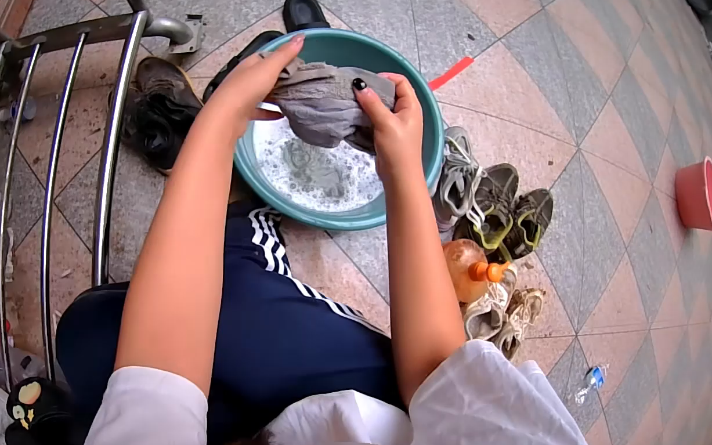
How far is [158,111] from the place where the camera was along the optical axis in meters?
0.64

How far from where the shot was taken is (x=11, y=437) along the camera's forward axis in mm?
314

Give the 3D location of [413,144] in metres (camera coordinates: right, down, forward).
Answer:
(0.058, -0.078, 0.347)

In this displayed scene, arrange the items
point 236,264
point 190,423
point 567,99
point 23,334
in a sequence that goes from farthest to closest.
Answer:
point 567,99 > point 23,334 > point 236,264 > point 190,423

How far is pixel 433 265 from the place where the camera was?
34.9 cm

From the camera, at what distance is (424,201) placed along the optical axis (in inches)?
13.88

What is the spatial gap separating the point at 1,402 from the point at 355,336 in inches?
26.11

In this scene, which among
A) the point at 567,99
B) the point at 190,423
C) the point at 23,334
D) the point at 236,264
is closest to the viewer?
the point at 190,423

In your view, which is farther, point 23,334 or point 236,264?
point 23,334

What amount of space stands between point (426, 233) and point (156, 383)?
27.3 centimetres

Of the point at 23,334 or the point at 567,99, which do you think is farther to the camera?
the point at 567,99

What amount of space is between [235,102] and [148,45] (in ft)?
2.35

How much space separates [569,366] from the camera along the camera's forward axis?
3.258 feet

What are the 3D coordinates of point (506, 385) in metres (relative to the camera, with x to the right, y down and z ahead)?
(0.120, 0.115, 0.233)

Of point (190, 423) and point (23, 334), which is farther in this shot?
point (23, 334)

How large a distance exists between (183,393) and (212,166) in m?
0.17

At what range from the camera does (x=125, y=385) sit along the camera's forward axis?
0.582 feet

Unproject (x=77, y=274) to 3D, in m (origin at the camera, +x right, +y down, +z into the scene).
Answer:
(-0.639, 0.098, 0.634)

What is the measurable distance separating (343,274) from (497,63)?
84.0cm

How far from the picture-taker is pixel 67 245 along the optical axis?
62.6 cm

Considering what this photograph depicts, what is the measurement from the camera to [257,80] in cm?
28.9

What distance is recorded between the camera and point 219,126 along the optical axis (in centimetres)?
27.1

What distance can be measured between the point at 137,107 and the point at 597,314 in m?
1.52
